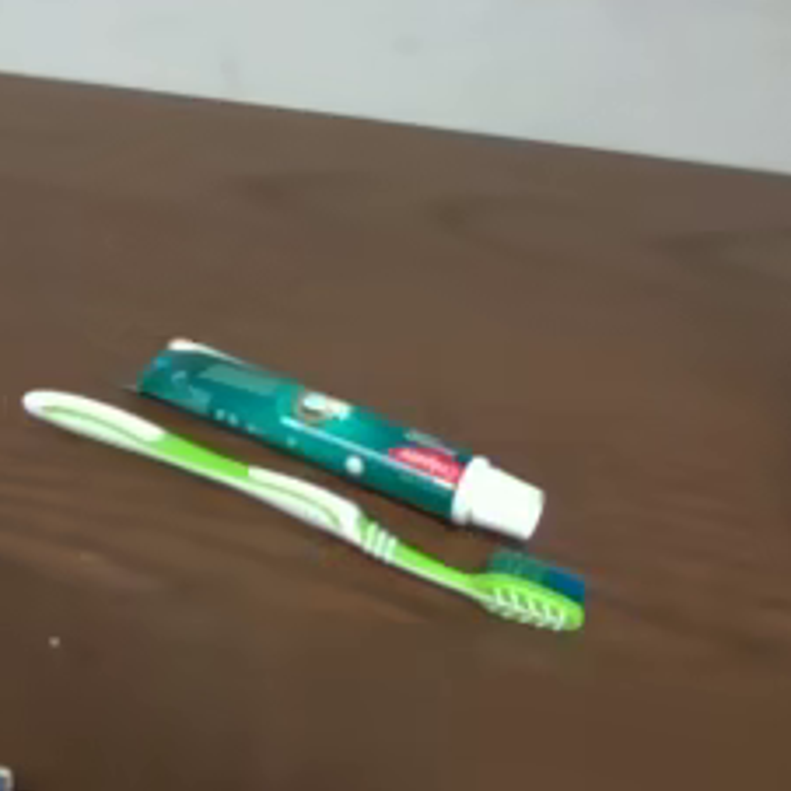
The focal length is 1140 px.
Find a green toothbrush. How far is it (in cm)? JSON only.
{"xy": [526, 593], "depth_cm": 32.3}
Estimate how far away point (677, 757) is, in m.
0.291
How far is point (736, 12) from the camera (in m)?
0.574
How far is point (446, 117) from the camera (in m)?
0.614
